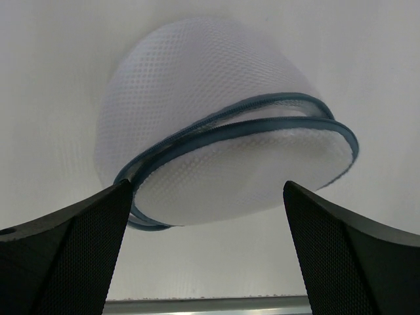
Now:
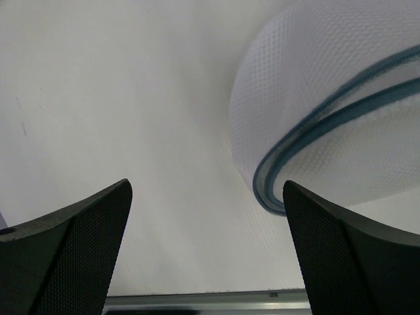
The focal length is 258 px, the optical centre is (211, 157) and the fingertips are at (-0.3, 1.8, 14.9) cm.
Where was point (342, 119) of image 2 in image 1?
[221, 136]
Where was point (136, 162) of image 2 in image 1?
out of view
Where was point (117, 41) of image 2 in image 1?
out of view
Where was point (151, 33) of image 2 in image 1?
out of view
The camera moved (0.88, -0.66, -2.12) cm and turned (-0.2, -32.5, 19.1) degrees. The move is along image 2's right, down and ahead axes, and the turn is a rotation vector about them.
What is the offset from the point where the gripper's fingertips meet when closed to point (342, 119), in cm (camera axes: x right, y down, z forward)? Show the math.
Match in image 1: (221, 136)
Lens distortion: small
Corrected for the turn = (221, 136) rotated by (0.2, 32.5, -19.1) degrees = (376, 100)
Parallax in x = 376 - 342 = 34 px
Pixels from centre = 376 - 211 = 165 px
Depth = (focal length * move right - pixels from centre * move ahead) / parallax = (258 * 0.88 - 165 * (-2.12)) / 34 = (227.04 - (-349.8)) / 34 = 576.84 / 34 = 17.0 cm
Right of the camera ~ 8.8 cm
Down from the camera ~ -2.5 cm
Offset = (right, down, depth) - fingertips = (8.8, -2.5, 17.0) - (-0.3, 1.8, 14.9) = (9.1, -4.3, 2.1) cm
Would the fingertips close on that exact spot? no
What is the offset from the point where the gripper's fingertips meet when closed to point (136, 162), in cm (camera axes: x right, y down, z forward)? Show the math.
Match in image 1: out of view, so can't triangulate
Depth ~ 34.2 cm
Right of the camera = (x - centre x) * depth / focal length = (136 - 211) * 34.2 / 258 = -9.9 cm
Down from the camera = (y - centre y) * depth / focal length = (162 - 157) * 34.2 / 258 = 0.7 cm
Offset = (right, down, depth) - fingertips = (-9.9, 0.7, 34.2) - (-0.3, 1.8, 14.9) = (-9.6, -1.1, 19.3) cm
Would the fingertips close on that exact spot? no
